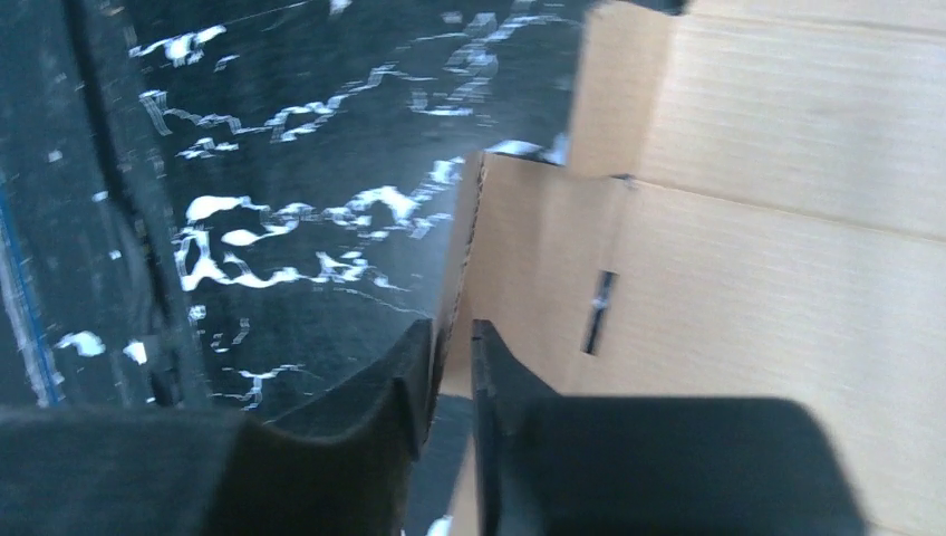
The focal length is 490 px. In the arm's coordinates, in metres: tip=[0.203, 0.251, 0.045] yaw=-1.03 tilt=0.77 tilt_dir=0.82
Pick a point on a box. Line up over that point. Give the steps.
Box: at (746, 192)
Where the gripper would land: (471, 311)
Gap right in the image ~ 0.087 m
Gap up in the image ~ 0.041 m
Image right, in the arm's axes = (cos(yaw), sin(yaw)) = (cos(-1.03), sin(-1.03)) = (0.515, -0.857)
Image up, in the arm's axes = (-sin(yaw), cos(yaw)) = (0.857, 0.515)
Move = gap right * image right + gap up * image up = 0.087 * (0.515, -0.857) + 0.041 * (0.857, 0.515) = (0.080, -0.053) m
Goal = tip + move = (0.203, 0.251) + (0.080, -0.053) = (0.283, 0.198) m
Length of the move = sqrt(0.080**2 + (-0.053)**2) = 0.096 m
Lined up before the move (within 0.02 m)? 0.096 >= 0.02, so no
